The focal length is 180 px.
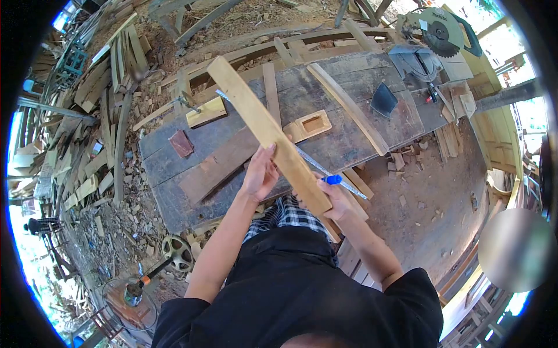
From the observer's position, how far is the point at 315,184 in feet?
1.20

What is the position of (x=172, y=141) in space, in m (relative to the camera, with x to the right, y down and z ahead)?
(-0.399, -0.121, 0.565)

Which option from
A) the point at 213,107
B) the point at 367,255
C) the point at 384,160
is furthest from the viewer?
the point at 384,160

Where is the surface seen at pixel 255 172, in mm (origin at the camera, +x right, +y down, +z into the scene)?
(-50, -4, 355)

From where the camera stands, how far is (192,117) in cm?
56.1

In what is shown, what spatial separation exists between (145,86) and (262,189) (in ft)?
6.11

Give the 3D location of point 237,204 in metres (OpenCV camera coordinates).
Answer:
(-0.090, 0.062, 0.356)

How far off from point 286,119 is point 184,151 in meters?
0.37

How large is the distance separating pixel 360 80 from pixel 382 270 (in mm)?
640

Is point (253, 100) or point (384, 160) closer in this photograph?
point (253, 100)

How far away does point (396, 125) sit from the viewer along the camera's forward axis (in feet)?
1.90

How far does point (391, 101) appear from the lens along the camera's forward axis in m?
0.55

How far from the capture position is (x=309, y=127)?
0.57 m

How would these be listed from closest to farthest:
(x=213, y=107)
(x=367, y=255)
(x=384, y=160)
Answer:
(x=367, y=255) < (x=213, y=107) < (x=384, y=160)

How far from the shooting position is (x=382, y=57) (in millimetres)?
567

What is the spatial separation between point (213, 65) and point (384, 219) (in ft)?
5.18

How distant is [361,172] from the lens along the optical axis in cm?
130.8

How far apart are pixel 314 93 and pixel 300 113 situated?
92 mm

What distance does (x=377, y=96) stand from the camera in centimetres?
55.2

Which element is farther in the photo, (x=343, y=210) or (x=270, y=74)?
(x=270, y=74)

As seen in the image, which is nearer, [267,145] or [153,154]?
[267,145]

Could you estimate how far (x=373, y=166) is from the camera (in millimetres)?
1316

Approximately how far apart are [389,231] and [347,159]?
118.8 cm
